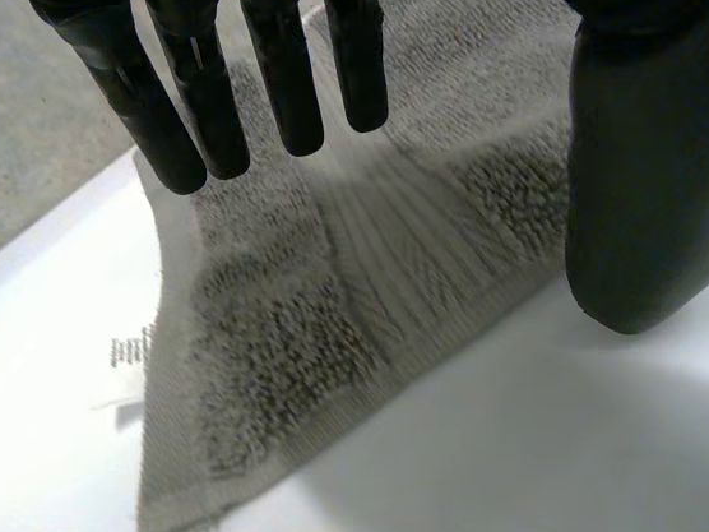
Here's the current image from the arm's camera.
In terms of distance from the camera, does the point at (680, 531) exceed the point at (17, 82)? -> Nope
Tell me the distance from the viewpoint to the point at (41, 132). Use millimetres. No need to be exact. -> About 501mm.
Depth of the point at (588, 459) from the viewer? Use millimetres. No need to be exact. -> 166mm, roughly.
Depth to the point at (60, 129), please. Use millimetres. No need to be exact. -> Depth: 510mm.
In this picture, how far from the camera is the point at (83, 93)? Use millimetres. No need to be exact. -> It's roughly 514mm from the lens.
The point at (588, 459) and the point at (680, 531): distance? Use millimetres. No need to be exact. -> About 29mm.
